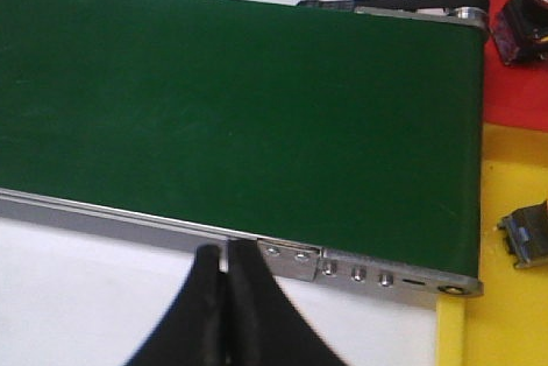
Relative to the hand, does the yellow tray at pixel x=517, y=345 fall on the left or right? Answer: right
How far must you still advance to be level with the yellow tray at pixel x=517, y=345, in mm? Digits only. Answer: 169
